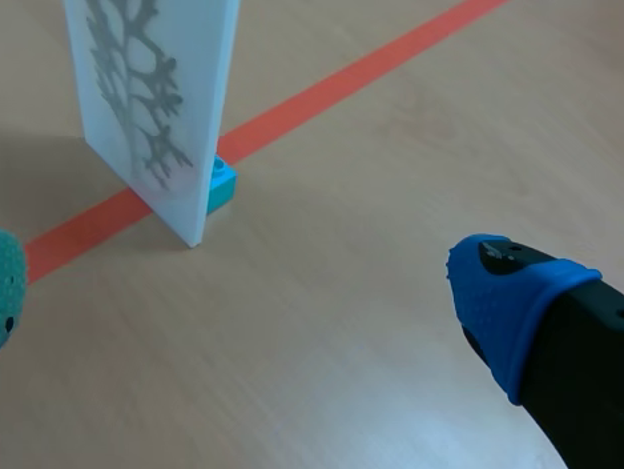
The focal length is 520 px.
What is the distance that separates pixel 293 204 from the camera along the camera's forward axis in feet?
0.930

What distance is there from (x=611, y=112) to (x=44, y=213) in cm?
38.0

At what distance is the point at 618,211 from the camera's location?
1.075ft

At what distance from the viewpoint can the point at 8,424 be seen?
0.646ft

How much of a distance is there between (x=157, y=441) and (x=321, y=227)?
13.2 cm

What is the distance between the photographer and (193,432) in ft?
0.687

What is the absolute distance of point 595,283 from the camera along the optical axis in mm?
87

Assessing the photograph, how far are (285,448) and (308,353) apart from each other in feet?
0.140

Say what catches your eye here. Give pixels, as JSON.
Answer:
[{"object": "small blue block", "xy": [220, 180]}]

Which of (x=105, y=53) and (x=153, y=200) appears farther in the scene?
(x=153, y=200)

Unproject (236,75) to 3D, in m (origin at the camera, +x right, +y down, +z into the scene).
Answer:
(-0.049, -0.102, 0.332)

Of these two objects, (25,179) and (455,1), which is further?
(455,1)

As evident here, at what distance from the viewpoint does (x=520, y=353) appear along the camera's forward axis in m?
0.093

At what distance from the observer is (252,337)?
23.7 centimetres

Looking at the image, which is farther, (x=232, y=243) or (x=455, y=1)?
(x=455, y=1)

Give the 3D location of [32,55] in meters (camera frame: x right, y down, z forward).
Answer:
(-0.171, -0.110, 0.309)

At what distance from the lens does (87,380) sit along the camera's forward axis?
0.696ft

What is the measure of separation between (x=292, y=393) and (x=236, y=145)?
14.5 centimetres
